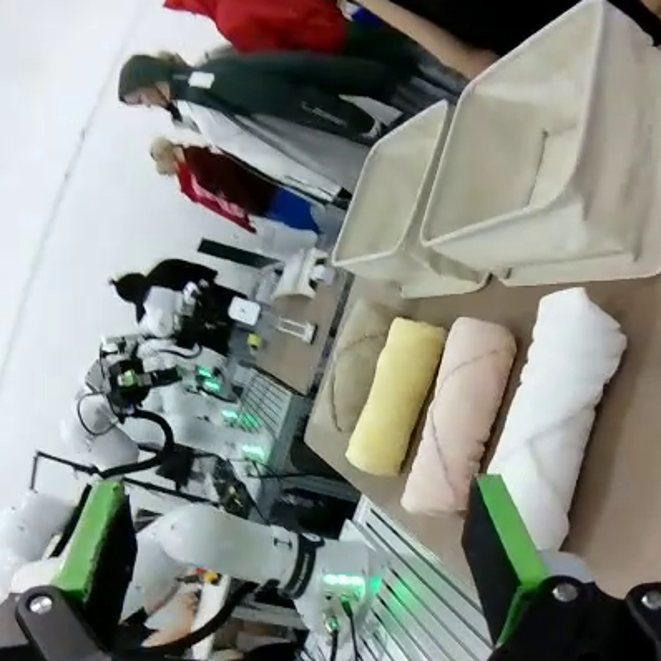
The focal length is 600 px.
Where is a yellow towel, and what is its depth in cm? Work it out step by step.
Pixel: (407, 362)
Opposite edges: (368, 472), (422, 322)
Span in pixels = sqrt((422 - 368)^2 + (472 - 322)^2) = 159 px
True span ≈ 21.0 cm
Distance from the camera = focal length * true span / span in pixels = 600 * 21.0 / 159 = 79.2 cm
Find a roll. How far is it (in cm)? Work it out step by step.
Pixel: (479, 352)
Opposite edges: (433, 513), (487, 323)
Span in pixels = sqrt((487 - 433)^2 + (513 - 323)^2) = 198 px
True span ≈ 20.7 cm
Distance from the camera = focal length * true span / span in pixels = 600 * 20.7 / 198 = 62.7 cm
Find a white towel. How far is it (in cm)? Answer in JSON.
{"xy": [578, 344], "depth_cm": 45.4}
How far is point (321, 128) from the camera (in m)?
2.127
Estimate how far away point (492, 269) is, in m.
0.678
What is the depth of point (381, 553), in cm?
106.9
